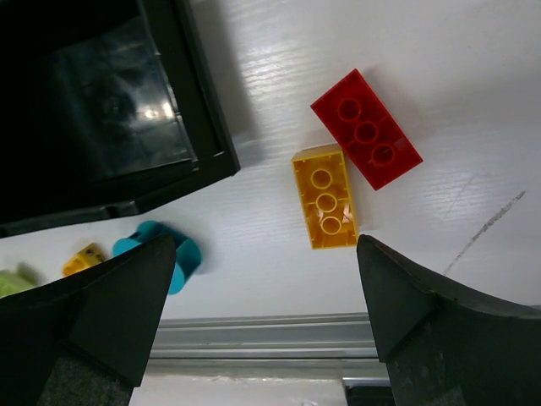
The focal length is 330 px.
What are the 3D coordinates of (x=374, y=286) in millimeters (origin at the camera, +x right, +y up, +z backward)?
(36, -32, -123)

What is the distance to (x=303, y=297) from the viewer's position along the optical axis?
269 mm

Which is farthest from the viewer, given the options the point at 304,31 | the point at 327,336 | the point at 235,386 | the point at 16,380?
the point at 235,386

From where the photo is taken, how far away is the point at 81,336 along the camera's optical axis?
8.0cm

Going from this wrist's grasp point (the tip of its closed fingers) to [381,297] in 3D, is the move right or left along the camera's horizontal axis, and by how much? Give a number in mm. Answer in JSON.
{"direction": "right", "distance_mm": 42}

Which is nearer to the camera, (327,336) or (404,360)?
(404,360)

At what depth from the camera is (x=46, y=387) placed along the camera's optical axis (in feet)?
0.230

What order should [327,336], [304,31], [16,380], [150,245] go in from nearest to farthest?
[16,380]
[150,245]
[304,31]
[327,336]

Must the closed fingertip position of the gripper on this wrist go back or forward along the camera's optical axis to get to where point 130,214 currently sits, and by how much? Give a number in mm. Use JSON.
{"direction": "forward", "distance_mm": 28}

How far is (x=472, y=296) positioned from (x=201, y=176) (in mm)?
151

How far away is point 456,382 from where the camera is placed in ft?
0.225

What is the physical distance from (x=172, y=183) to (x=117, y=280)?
0.097m

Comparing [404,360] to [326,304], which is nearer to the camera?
[404,360]

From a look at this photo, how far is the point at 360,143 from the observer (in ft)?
0.628

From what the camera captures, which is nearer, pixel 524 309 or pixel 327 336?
pixel 524 309

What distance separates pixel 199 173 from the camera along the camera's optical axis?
193 mm

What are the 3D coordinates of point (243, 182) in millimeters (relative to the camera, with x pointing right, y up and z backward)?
(-25, 13, -242)

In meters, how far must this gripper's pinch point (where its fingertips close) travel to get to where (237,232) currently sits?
0.114

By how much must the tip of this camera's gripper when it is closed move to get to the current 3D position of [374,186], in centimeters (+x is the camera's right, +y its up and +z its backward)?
(6.3, 2.7, -4.7)

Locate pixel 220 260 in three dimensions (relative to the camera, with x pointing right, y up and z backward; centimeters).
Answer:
(-4.8, -5.0, -27.5)

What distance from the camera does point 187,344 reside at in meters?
0.336

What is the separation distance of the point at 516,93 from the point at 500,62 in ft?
0.064

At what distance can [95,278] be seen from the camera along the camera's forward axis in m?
0.092

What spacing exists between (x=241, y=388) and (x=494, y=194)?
28.1 centimetres

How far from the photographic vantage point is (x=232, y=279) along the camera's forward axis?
0.917ft

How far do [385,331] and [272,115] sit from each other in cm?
15.2

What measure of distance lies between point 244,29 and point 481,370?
0.671 ft
